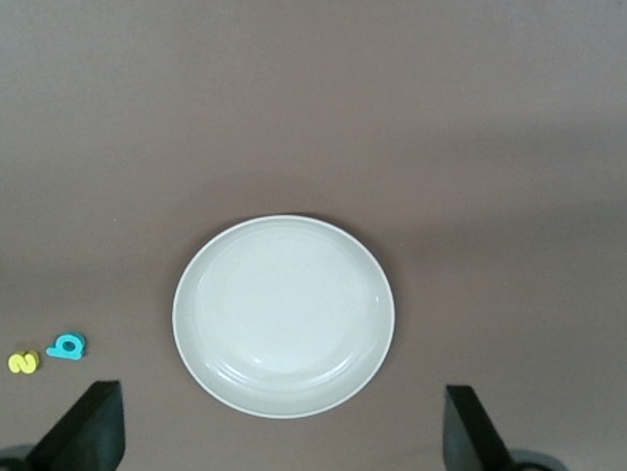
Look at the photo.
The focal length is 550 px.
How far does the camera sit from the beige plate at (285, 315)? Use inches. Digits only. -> 20.5
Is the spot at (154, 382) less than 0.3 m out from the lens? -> no
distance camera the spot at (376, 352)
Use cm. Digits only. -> 52.2
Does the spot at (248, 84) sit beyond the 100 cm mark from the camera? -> no
